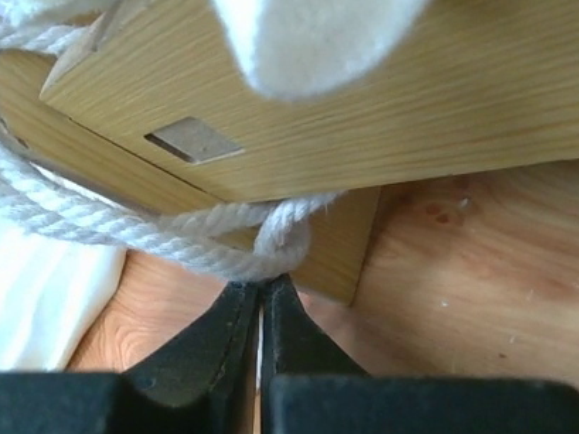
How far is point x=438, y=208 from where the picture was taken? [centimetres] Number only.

15.4

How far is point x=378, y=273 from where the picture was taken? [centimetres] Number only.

16.0

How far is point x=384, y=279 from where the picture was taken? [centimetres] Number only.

15.7

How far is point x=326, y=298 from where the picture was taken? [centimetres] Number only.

15.9

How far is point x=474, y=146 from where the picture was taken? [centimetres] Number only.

7.6

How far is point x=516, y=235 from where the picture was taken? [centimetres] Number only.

13.2

